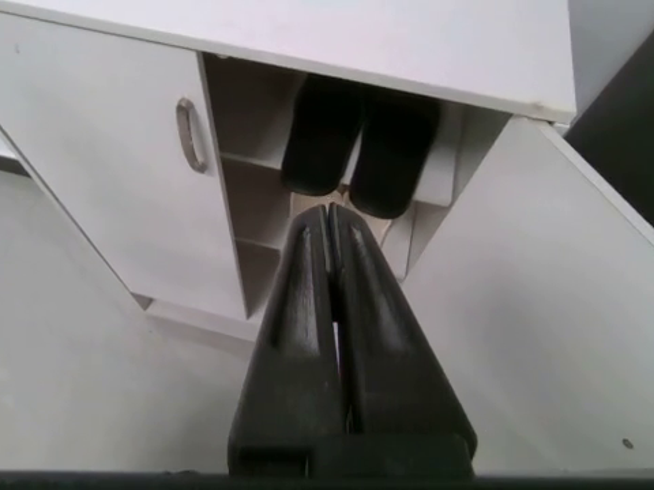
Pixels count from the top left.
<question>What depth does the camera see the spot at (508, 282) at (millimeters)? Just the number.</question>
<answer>481</answer>
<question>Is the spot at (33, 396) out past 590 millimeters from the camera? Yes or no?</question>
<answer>Yes</answer>
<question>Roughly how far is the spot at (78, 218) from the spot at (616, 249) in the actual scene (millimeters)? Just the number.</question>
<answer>704</answer>
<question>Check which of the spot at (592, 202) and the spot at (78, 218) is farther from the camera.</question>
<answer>spot at (78, 218)</answer>
